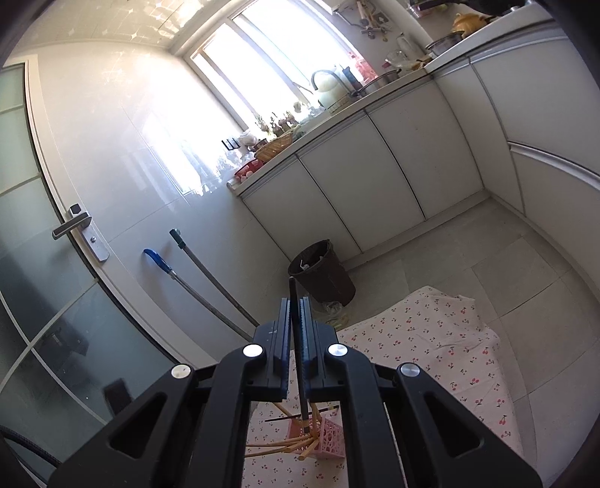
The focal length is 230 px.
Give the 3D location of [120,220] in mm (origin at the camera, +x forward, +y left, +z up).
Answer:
(610, 589, 94)

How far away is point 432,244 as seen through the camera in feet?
3.418

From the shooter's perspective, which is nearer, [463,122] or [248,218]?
[463,122]

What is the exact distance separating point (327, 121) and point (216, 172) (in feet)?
2.162

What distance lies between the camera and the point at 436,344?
1.274 ft

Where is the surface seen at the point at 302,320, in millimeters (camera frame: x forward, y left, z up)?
(100, -3, -32)

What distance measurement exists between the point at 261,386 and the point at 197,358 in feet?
1.947

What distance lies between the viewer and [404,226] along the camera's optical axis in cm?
113.7

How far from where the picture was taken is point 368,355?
49.1cm

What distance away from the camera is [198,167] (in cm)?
107.7

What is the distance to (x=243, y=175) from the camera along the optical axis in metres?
1.271

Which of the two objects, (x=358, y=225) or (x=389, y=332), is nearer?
(x=389, y=332)

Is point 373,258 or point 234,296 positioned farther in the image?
point 373,258

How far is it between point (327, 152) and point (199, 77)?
1529mm

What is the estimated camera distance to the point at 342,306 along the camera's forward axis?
1040mm

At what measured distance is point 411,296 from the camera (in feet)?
1.832

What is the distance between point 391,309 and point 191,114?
1526 mm

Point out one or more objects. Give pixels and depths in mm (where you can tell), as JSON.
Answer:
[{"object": "glass door", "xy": [45, 284]}, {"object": "black chopstick", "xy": [300, 390]}, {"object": "basket", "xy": [331, 439], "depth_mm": 303}]
